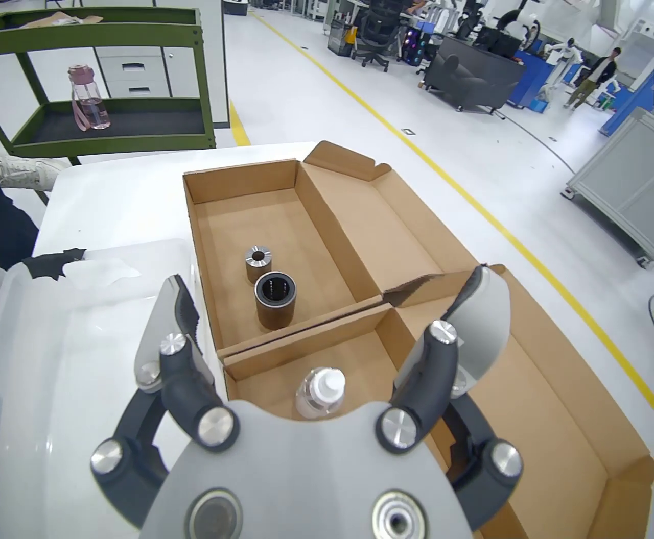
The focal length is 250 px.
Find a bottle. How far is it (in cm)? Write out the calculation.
Location: (92, 117)
Endpoints: (74, 65), (95, 128)
Apparent size = √((95 − 74)² + (128 − 65)²) = 66 px
Real size ≈ 20.5 cm
Distance from the camera = focal length × real size ÷ apparent size = 250 × 20.5 ÷ 66 = 77.7 cm
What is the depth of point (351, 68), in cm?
293.7
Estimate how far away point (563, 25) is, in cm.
318.7
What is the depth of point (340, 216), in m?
0.40
